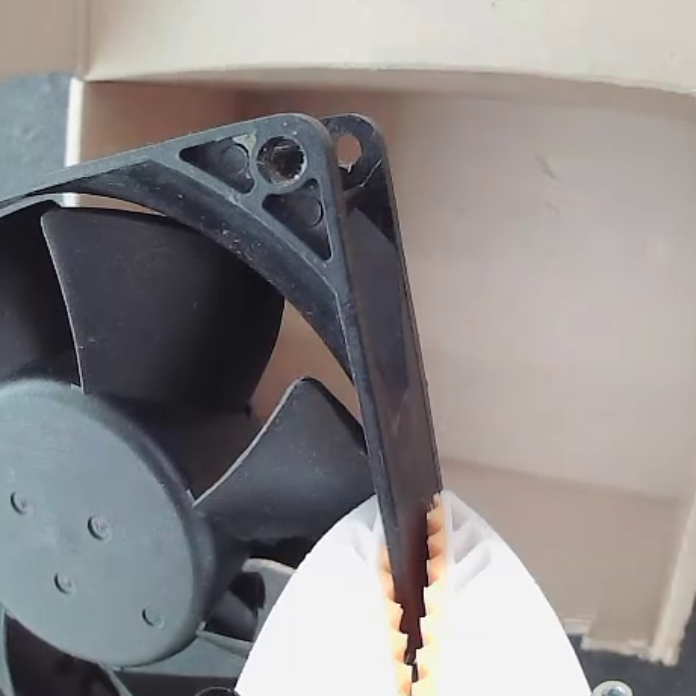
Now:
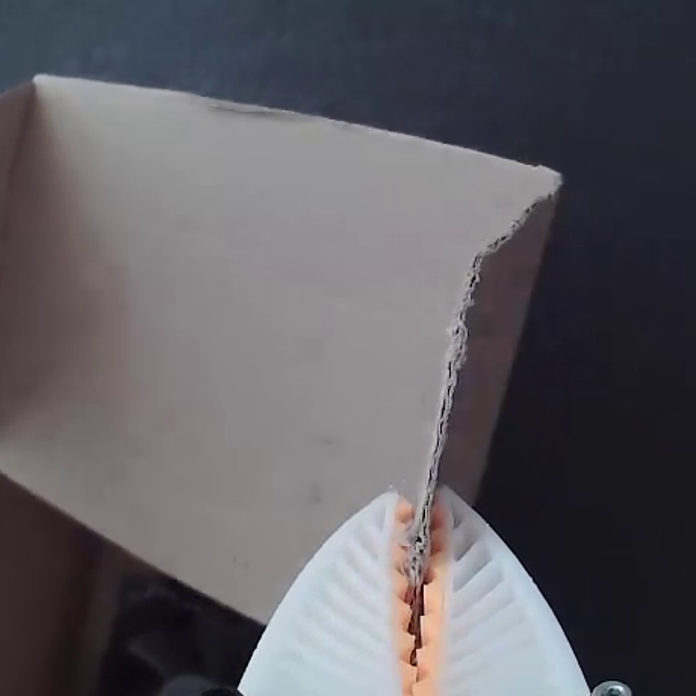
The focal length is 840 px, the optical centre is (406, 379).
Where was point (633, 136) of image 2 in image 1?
out of view
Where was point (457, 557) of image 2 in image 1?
moved
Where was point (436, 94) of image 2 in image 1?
out of view
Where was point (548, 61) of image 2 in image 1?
out of view
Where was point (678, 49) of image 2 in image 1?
out of view
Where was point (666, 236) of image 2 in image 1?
out of view
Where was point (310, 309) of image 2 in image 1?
out of view
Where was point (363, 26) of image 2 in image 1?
out of view
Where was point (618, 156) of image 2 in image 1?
out of view
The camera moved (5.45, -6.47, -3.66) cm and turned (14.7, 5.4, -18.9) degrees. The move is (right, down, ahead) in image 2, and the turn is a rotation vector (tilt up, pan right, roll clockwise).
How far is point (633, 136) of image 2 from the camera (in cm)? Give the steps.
Match in image 1: out of view, so can't triangulate
Depth by eye ≈ 27.7 cm
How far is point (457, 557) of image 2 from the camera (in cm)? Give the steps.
Match in image 1: it moved, so can't triangulate
Depth by eye ≈ 13.2 cm
